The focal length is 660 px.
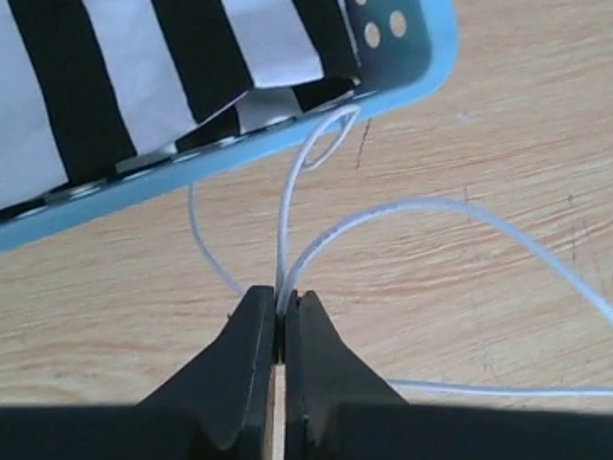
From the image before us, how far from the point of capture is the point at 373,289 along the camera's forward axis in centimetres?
28.8

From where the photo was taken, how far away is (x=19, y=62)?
0.17m

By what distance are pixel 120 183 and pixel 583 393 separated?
0.27 metres

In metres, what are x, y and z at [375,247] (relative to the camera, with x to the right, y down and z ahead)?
(0.030, 0.008, 0.287)

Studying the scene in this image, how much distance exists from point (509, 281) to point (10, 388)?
0.22m

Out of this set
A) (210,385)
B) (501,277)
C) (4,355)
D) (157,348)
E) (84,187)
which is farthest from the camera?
(501,277)

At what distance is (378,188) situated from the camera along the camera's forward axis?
0.28 meters

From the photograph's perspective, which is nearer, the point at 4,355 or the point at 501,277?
the point at 4,355

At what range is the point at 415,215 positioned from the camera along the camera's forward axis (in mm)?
294

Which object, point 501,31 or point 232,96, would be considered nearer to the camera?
point 232,96

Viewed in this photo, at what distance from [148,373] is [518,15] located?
227mm

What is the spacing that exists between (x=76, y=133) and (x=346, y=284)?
0.14 meters

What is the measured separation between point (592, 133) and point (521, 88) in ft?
0.15

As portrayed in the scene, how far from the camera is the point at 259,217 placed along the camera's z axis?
10.49 inches

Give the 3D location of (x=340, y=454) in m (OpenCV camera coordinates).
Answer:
(0.002, 0.012, 0.034)

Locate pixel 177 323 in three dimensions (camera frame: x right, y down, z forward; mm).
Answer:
(-51, 37, 258)

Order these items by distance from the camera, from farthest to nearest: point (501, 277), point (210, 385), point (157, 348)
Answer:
point (501, 277) > point (157, 348) > point (210, 385)

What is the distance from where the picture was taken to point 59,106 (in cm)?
17.0

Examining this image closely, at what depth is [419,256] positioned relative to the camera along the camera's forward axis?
29.5cm

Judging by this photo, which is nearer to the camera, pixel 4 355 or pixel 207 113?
pixel 207 113

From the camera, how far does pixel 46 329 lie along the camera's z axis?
24.0cm

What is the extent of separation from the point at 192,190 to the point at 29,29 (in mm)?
95

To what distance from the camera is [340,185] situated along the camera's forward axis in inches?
10.98
